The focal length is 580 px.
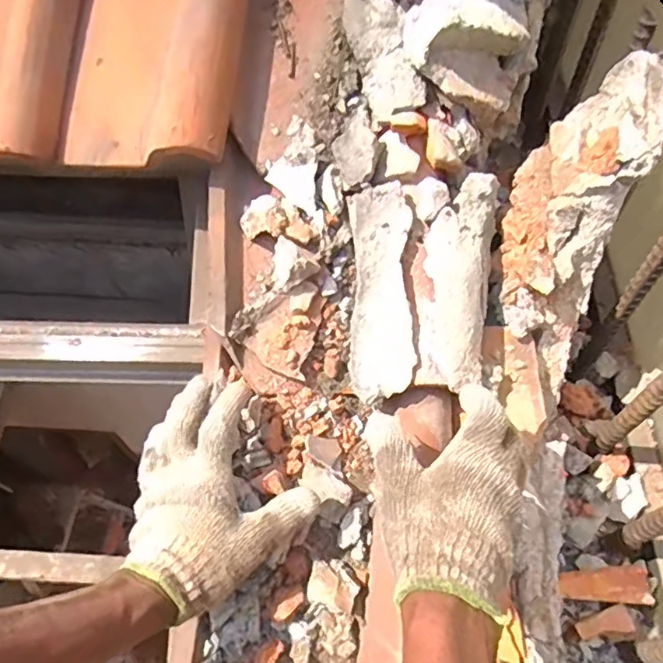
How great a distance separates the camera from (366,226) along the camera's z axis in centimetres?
51.2

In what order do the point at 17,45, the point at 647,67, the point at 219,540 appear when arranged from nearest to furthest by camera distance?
the point at 219,540, the point at 647,67, the point at 17,45

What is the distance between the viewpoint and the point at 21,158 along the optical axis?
54.1 cm

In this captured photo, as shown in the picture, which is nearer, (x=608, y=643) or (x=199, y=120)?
(x=199, y=120)

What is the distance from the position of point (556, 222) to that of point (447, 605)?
35.0 centimetres

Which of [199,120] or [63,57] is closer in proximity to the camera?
[199,120]

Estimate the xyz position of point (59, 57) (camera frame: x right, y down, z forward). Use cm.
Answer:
(-26.8, -26.9, 57.0)

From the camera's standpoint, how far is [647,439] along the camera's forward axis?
0.671 meters

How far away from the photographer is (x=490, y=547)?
1.153 feet

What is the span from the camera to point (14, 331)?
23.00 inches

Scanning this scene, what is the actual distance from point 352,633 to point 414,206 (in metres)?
0.367

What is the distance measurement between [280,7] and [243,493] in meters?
0.475

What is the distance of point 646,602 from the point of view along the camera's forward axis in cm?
59.0

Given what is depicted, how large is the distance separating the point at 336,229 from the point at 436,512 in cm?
29.0

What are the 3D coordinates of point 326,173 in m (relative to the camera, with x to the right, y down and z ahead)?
(-0.005, -0.148, 0.543)

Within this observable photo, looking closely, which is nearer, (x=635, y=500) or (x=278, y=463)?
(x=278, y=463)

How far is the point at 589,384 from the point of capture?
706 millimetres

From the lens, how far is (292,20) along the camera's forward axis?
0.586 m

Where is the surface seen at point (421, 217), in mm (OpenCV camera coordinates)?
(81, -103, 520)

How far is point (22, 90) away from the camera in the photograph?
53.4 cm

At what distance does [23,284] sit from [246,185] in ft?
3.521

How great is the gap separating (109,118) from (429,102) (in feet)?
1.004

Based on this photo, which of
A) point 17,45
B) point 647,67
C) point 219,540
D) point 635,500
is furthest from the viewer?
point 635,500
